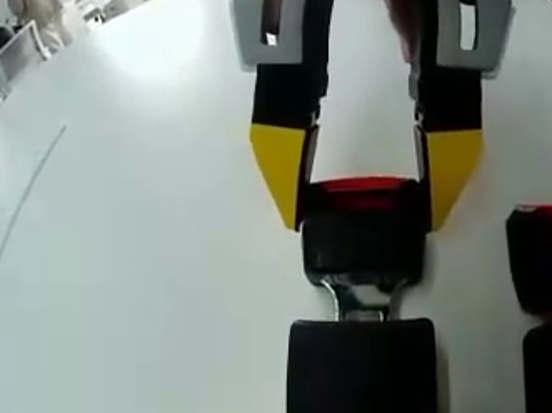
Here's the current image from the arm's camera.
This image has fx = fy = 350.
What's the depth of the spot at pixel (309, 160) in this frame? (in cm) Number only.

13.9

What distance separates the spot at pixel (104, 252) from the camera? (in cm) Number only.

20.6

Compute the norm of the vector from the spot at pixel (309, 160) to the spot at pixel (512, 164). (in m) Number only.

0.119

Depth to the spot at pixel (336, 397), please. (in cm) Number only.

9.6

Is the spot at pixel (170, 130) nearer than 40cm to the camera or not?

yes

